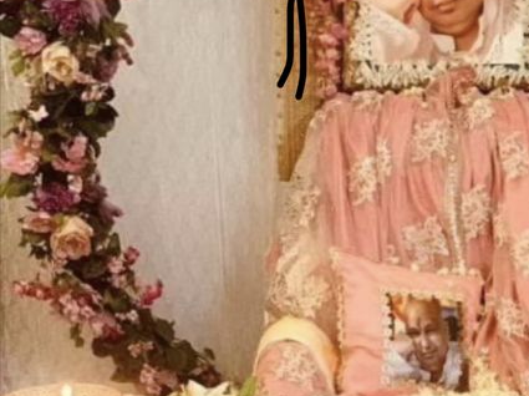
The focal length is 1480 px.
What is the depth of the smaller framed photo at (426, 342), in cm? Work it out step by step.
Edges: (426, 297), (426, 385)
Real size ≈ 23.1 cm
Size in pixels = 385 - 297 = 88 px
Depth = focal length × real size / size in pixels = 1480 × 23.1 / 88 = 388.5 cm
